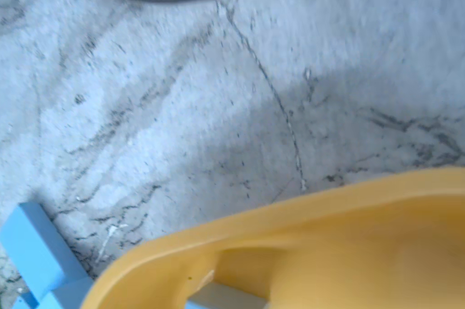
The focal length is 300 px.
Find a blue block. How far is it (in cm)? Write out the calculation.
Location: (39, 253)
Endpoints: (16, 267), (61, 237)
Size in the image = √((61 − 16)² + (267 − 237)²) = 54 px
True size ≈ 3.2 cm
Depth = focal length × true size ÷ size in the image = 300 × 3.2 ÷ 54 = 17.8 cm
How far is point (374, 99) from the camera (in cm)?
13.1
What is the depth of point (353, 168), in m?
0.134
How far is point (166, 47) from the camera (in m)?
0.167
